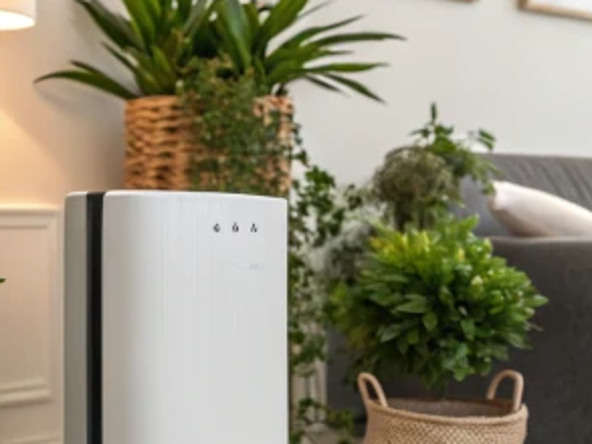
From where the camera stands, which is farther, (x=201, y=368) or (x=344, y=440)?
(x=344, y=440)

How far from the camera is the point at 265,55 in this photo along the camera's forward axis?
10.5ft

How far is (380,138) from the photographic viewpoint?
12.7 ft

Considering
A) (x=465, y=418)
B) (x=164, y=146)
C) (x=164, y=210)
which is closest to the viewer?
(x=164, y=210)

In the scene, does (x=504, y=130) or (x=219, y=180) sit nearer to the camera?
(x=219, y=180)

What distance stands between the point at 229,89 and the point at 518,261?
74 cm

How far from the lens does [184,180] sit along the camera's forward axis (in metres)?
2.97

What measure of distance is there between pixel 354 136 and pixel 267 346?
5.93ft

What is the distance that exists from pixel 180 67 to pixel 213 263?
114 centimetres

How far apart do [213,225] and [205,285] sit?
0.09 m

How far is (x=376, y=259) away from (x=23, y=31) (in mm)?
1068

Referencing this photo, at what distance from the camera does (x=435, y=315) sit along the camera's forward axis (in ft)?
8.66

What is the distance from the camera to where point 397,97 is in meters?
3.93

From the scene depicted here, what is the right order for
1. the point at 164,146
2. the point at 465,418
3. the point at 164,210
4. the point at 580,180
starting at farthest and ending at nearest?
the point at 580,180 → the point at 164,146 → the point at 465,418 → the point at 164,210

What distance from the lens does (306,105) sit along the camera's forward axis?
3695 mm

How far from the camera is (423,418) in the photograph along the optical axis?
2545 mm

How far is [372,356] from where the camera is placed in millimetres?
2753

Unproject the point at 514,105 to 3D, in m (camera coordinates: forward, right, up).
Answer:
(4.28, 0.68, 0.36)

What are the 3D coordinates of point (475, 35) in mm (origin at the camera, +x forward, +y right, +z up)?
(4169, 547, 568)

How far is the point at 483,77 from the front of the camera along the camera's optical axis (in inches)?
165

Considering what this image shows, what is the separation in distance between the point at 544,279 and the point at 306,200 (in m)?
0.64

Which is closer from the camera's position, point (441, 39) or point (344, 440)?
point (344, 440)

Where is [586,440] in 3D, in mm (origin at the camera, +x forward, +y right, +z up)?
(2842, 608, -458)
